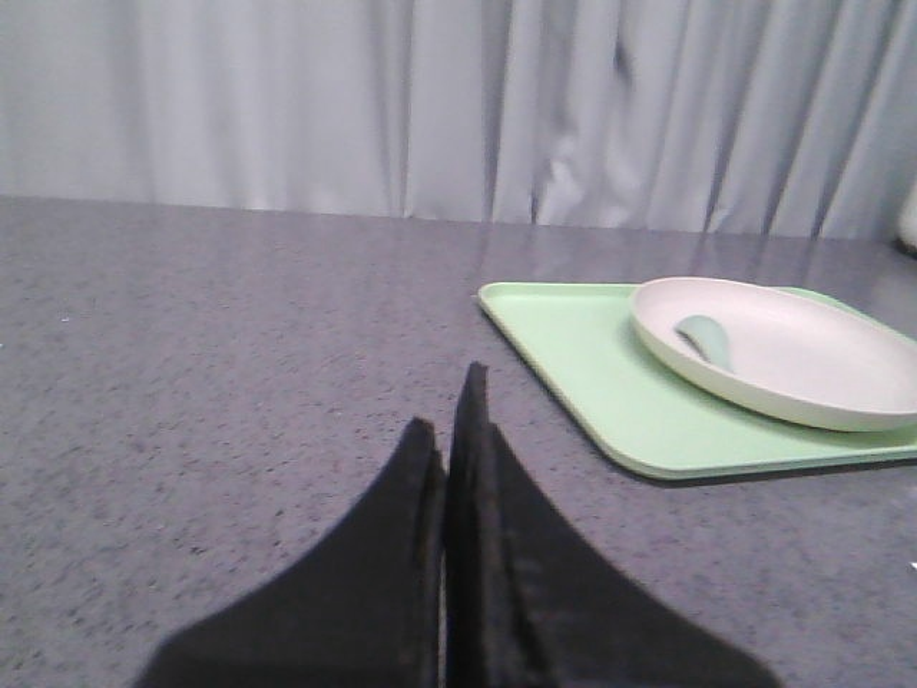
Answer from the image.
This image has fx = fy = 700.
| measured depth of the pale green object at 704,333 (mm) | 552 |
